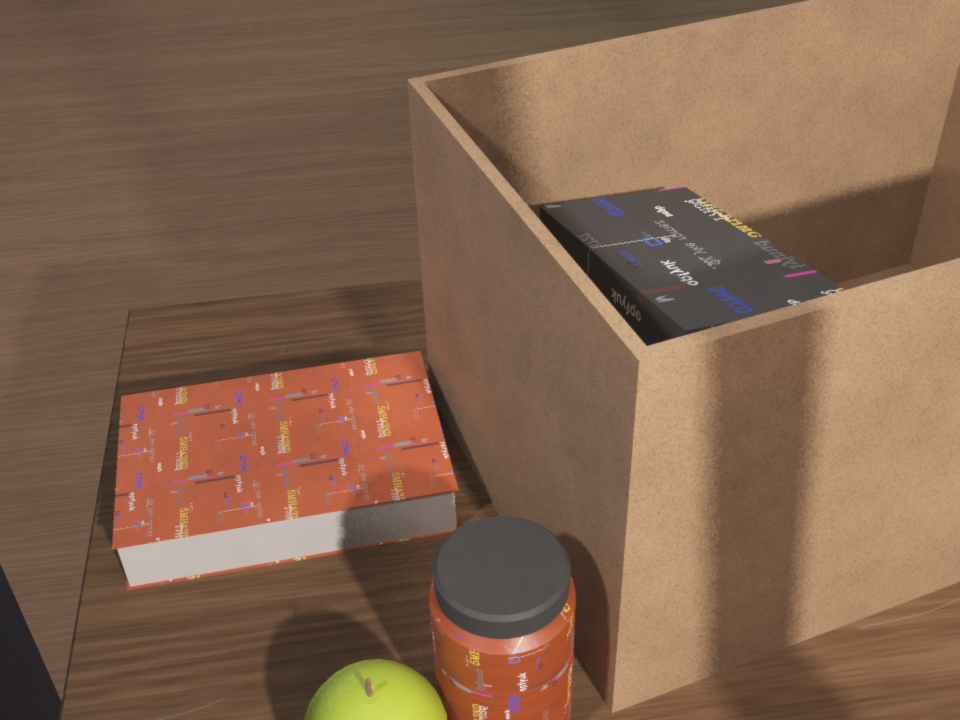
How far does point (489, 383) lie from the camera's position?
0.601 meters

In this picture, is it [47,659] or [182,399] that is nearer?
[182,399]

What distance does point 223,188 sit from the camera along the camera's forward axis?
217.6 cm

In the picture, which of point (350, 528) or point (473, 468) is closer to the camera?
point (350, 528)

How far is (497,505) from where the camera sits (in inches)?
25.59

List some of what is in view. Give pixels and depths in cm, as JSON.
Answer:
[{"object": "jar", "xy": [503, 622], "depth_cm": 46.1}]

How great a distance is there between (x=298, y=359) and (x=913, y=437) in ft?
1.359

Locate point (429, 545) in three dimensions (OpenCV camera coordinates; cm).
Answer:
(-2.8, 10.4, 63.5)

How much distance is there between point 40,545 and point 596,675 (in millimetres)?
1113

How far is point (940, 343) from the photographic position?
0.473 metres

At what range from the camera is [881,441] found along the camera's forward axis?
499mm

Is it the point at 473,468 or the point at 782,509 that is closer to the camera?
the point at 782,509

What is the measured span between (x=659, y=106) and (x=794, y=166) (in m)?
0.122

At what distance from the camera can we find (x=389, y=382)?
2.277ft

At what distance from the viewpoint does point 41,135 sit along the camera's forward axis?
7.773ft

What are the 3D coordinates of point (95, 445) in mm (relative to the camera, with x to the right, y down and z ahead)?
(-551, 122, 1617)

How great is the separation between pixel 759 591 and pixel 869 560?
64 millimetres

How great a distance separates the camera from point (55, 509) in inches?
59.83
